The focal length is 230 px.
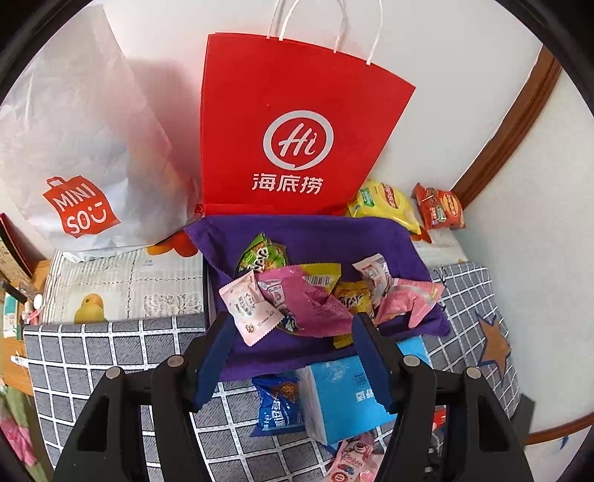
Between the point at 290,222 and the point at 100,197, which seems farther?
the point at 290,222

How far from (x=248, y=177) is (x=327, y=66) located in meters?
0.17

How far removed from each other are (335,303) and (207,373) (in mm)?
185

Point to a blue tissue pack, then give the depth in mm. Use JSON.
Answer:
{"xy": [345, 393], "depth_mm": 186}

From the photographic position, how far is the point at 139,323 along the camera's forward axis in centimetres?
21.3

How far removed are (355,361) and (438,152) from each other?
0.50 metres

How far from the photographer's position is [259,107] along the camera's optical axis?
19.2 cm

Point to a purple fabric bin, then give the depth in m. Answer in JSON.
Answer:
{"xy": [334, 233], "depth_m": 0.365}

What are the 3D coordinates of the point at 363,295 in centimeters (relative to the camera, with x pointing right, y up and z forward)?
(8.5, -4.5, 26.2)

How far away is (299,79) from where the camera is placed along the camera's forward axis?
0.561ft

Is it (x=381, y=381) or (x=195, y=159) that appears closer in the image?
(x=381, y=381)

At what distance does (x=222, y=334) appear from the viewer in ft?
0.32

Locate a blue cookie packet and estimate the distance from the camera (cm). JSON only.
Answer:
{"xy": [276, 404], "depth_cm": 19.8}

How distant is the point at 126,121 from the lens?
0.463 feet

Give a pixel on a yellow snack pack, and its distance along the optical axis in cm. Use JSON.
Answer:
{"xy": [386, 204], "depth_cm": 41.2}

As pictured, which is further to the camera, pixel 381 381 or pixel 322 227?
pixel 322 227

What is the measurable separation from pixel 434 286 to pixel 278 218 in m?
0.25

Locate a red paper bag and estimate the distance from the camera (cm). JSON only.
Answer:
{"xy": [297, 129], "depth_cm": 22.6}

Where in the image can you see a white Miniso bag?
(81, 148)

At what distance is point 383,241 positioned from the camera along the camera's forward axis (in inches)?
14.96

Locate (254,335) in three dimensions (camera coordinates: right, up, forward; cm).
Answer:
(-4.1, -8.5, 23.8)

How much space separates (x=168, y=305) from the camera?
249 mm

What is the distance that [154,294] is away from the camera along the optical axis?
0.821ft
